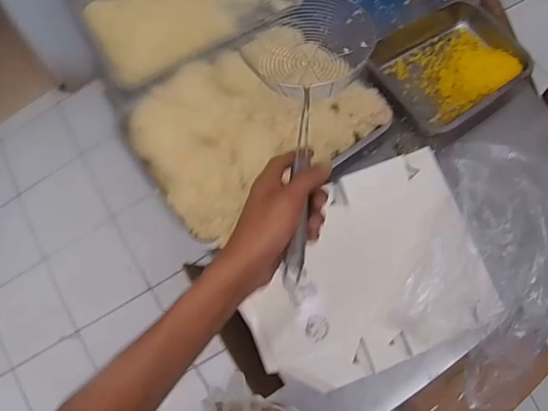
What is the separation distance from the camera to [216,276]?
359 mm

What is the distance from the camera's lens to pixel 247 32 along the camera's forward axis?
79.0 centimetres

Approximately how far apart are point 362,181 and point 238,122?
0.21m

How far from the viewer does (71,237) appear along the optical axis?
1.58m

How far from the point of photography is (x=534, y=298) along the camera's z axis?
0.57 m

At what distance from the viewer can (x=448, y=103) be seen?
0.79 metres

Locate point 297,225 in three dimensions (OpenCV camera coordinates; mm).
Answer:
(19, 17, 377)

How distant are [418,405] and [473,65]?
71.8cm

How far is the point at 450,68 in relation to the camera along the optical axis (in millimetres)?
812

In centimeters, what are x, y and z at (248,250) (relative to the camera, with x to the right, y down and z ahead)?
(-2.0, 3.6, 36.2)

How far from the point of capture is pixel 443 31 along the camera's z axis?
0.85m

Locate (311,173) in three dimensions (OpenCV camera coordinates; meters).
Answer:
(0.031, -0.026, 0.378)

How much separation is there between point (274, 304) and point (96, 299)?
1.07m

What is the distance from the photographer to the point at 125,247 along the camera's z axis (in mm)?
1592

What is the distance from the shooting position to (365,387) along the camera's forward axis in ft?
2.02
